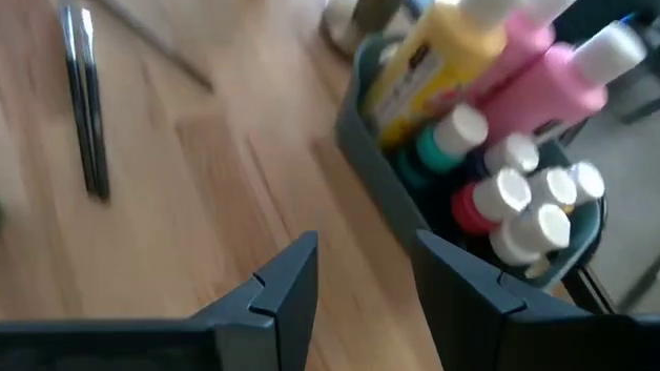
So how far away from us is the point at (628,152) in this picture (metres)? ~2.22 m
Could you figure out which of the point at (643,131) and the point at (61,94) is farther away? the point at (643,131)
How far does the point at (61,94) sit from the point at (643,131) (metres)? ~3.33 m
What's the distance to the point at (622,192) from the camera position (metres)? ~2.01 m
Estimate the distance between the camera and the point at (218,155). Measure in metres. ~0.25 m
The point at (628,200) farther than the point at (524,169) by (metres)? ~1.78 m
